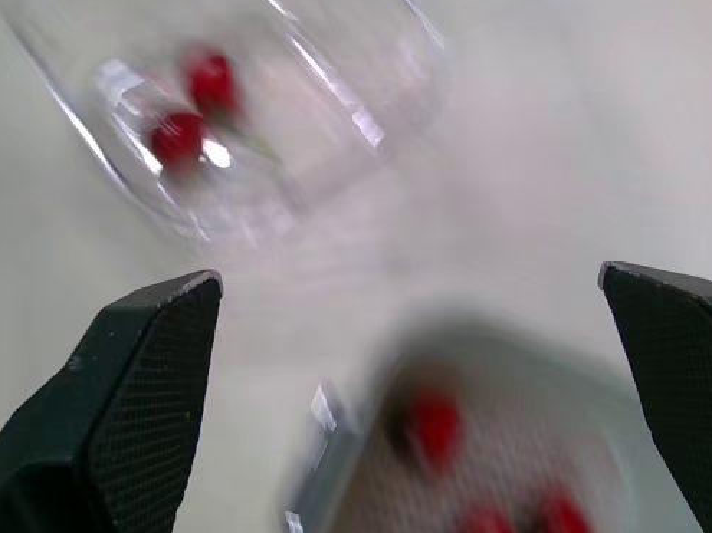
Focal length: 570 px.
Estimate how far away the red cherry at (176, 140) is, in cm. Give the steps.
Actual size ~ 2.4 cm
Edges: (150, 140), (202, 140)
Size in pixels = 202 - 150 = 52 px
Distance = focal length * actual size / size in pixels = 570 * 2.4 / 52 = 26.3 cm
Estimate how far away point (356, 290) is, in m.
0.271
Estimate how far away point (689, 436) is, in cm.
7.6
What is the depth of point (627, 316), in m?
0.095
